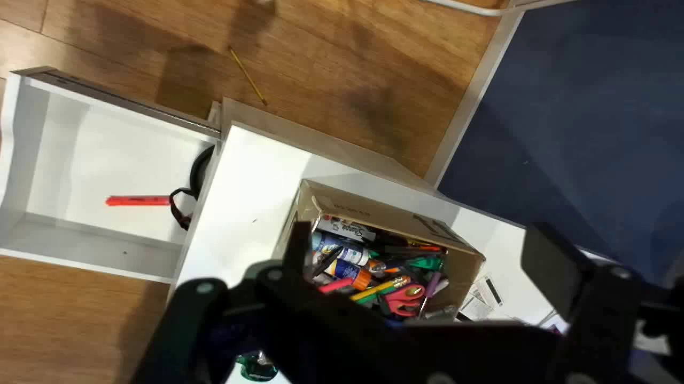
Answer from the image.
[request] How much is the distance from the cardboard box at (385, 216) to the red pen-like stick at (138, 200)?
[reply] Best guess: 0.595 m.
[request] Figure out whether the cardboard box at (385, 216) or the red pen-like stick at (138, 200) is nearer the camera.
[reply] That would be the cardboard box.
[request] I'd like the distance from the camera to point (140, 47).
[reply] Estimated at 1.027 m.
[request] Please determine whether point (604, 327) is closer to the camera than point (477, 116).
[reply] Yes.
